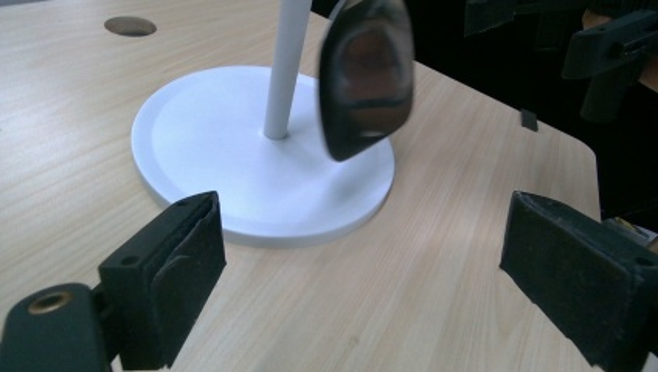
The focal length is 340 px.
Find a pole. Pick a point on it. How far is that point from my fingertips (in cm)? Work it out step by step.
Where the fingertips would meet: at (359, 205), depth ≈ 11.2 cm
Pole: at (286, 68), depth ≈ 22.8 cm
Forward = object depth - fingertip depth = 22.8 - 11.2 = 11.6 cm
Right of the fingertips ≈ -3.9 cm
Down from the fingertips ≈ -8.6 cm
Straight-line distance = √(forward² + right² + down²) = √(11.6² + (-3.9)² + (-8.6)²) = 15.0 cm
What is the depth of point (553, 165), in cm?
37.1
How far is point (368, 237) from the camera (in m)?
0.238
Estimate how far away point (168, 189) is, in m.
0.213
